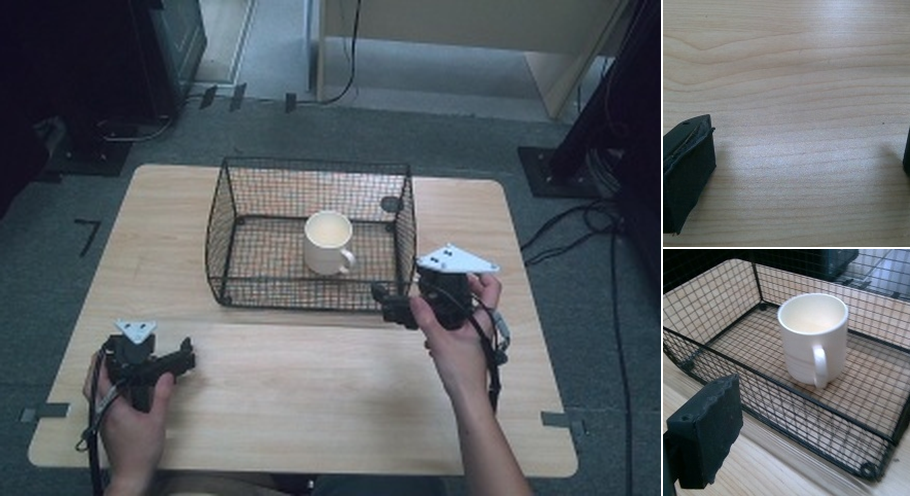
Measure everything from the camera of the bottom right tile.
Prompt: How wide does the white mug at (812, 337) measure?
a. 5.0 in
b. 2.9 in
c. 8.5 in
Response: b

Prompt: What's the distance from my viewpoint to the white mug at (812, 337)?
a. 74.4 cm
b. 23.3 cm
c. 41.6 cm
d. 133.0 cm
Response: b

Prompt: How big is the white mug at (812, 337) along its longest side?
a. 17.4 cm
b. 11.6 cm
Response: b

